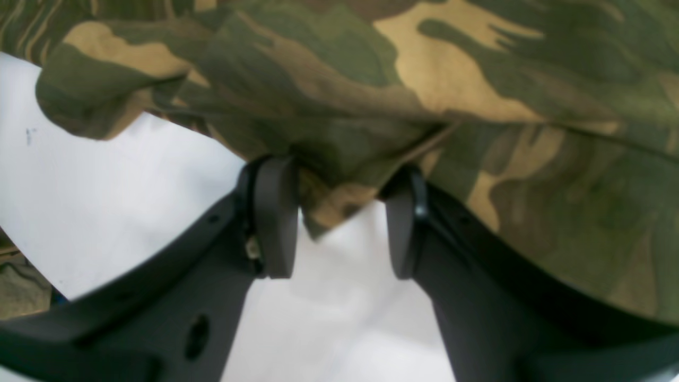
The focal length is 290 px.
[request] Work out how far point (452, 22) is from the camera's viewpoint.
[reply] 3.6 in
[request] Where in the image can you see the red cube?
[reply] not in the image
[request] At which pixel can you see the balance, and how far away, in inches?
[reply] balance not found
[request] Give the pixel coordinates of the cloth.
[reply] (424, 79)
